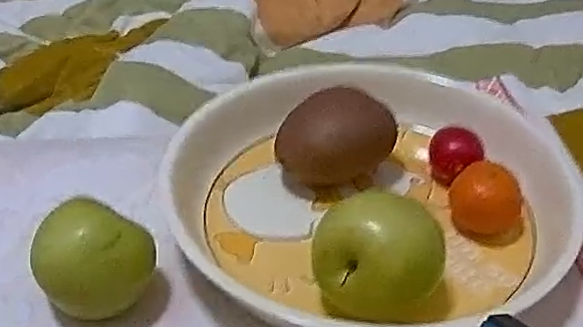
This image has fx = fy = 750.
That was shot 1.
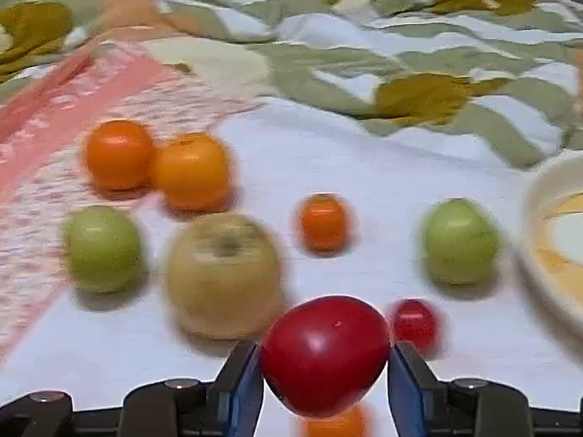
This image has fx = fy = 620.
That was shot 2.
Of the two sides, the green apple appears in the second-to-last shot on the left.
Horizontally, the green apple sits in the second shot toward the right.
